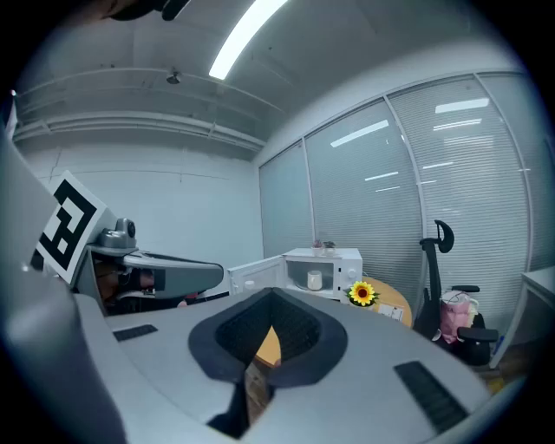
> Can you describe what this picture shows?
A wide-angle view past grey gripper hardware shows a room with a white microwave-like box, a yellow flower, a round wooden table and a black office chair.
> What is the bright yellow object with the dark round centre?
It is a sunflower, or a decoration made to look like one.
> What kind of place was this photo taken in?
It was taken indoors, in an office-like room with glass partition walls and blinds.
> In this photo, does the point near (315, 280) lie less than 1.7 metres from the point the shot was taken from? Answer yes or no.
Yes
